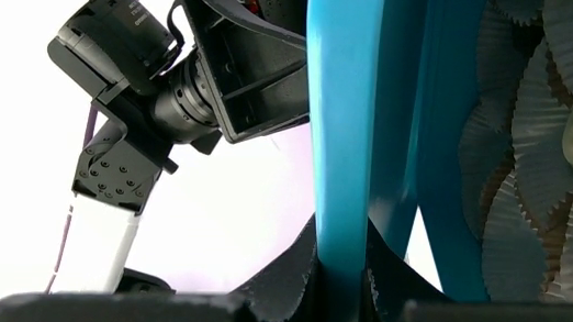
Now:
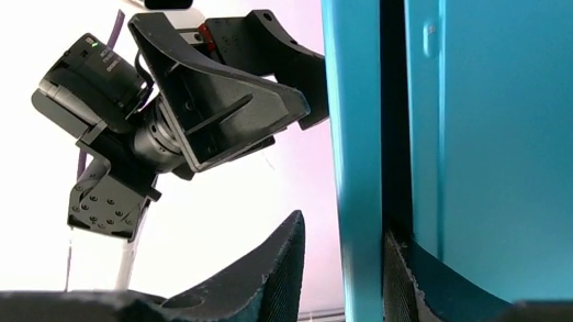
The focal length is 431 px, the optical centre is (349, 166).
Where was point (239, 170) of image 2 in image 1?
[241, 151]
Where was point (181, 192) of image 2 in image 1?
hidden
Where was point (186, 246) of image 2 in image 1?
[176, 223]
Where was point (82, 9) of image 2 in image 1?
out of view
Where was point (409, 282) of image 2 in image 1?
on the gripper
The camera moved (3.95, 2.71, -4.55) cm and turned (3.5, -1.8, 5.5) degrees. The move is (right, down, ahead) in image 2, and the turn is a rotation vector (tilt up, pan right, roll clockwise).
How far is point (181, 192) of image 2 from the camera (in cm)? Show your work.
Same point in image 1: hidden, so can't triangulate
Depth by eye ≈ 80.5 cm
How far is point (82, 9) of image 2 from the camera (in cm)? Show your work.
Same point in image 1: out of view, so can't triangulate
Depth by eye ≈ 63.1 cm
